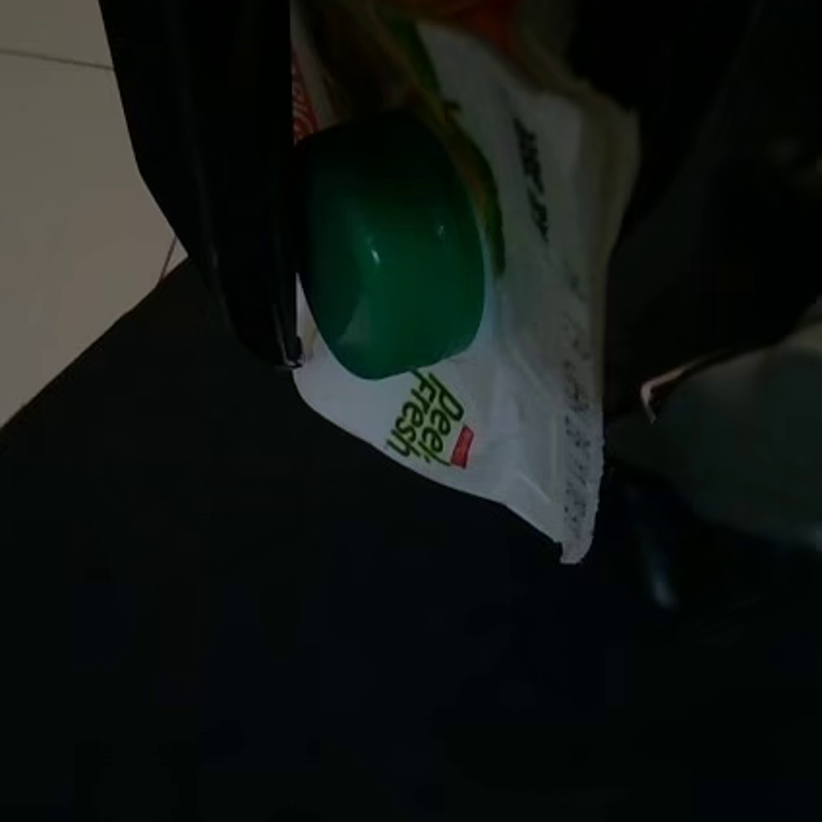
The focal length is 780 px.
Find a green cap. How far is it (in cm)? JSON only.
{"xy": [391, 242], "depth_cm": 7.5}
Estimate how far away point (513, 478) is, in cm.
11.0
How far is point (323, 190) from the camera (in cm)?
7.7
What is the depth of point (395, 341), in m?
0.082
